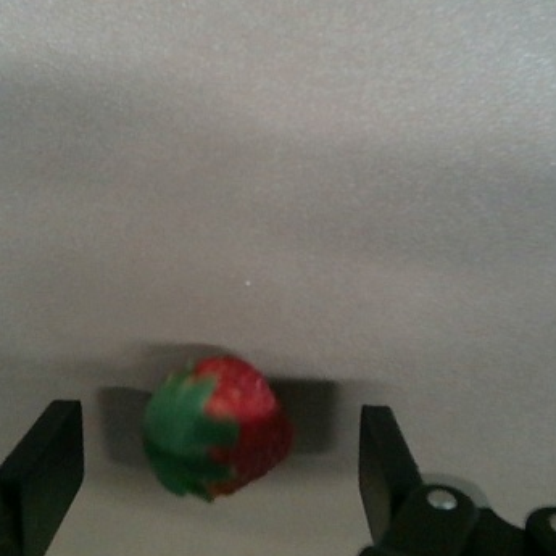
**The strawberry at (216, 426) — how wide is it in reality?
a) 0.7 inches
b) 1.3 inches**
b

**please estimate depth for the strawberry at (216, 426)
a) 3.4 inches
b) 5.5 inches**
b

